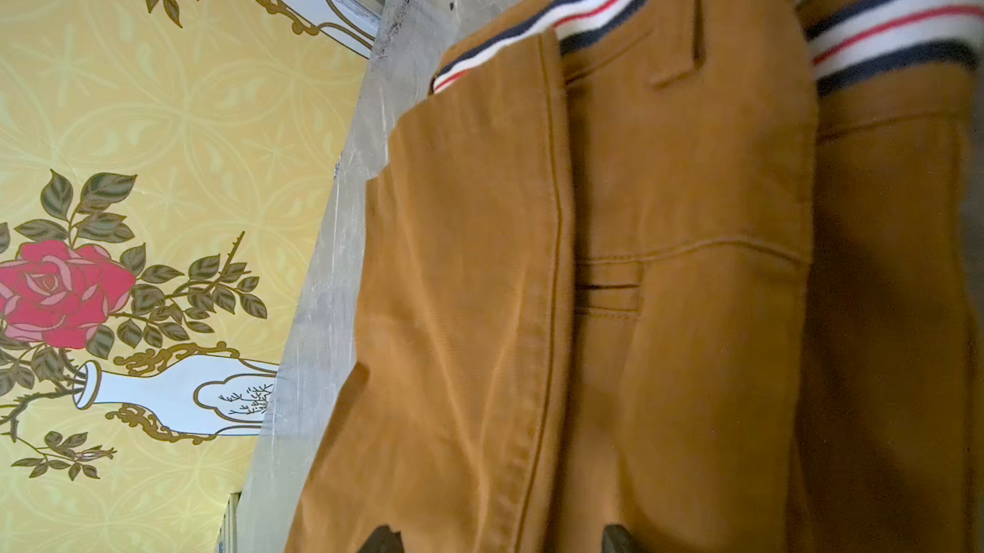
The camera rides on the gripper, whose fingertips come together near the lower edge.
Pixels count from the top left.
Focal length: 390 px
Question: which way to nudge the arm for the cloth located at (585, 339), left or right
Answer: Right.

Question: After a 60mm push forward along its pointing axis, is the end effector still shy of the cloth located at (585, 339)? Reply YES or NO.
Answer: NO.

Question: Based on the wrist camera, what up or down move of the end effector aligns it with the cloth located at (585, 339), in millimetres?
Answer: 29mm up.

